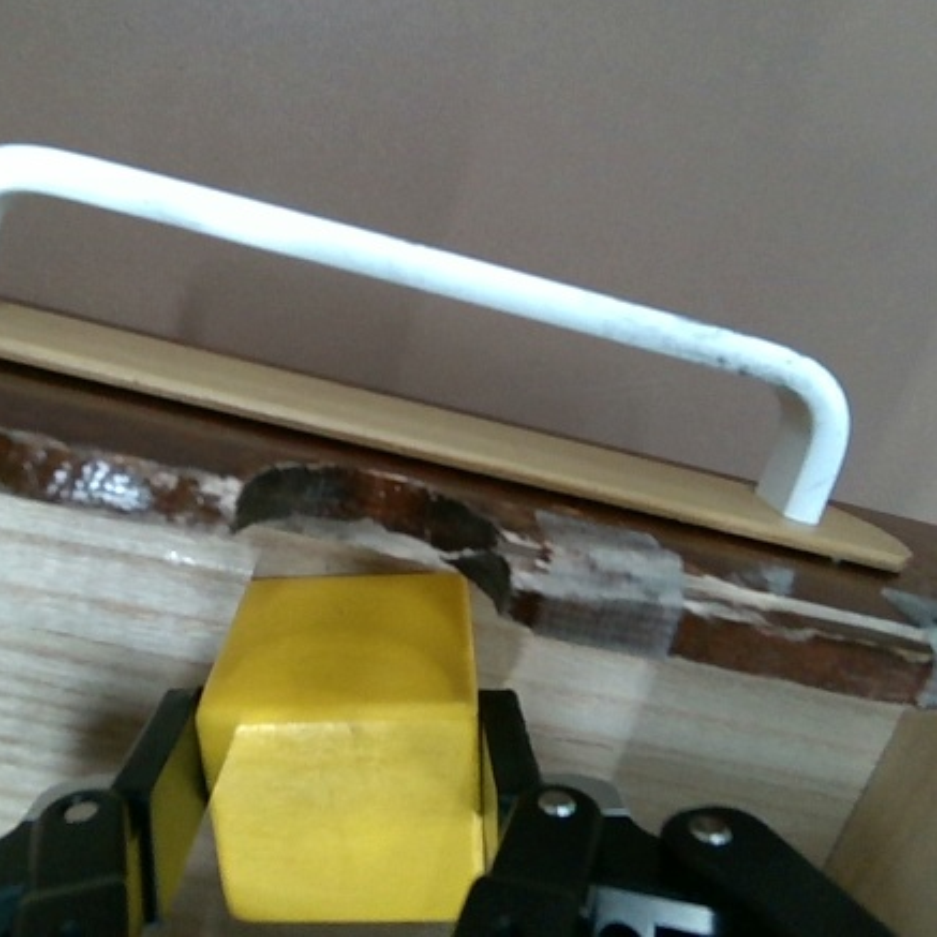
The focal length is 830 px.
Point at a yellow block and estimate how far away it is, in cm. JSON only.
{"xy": [339, 738], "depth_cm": 13.8}
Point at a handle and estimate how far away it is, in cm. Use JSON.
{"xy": [395, 264], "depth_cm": 13.5}
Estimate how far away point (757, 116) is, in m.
0.274
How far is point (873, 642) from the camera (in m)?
0.120
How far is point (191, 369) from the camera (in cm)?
14.1
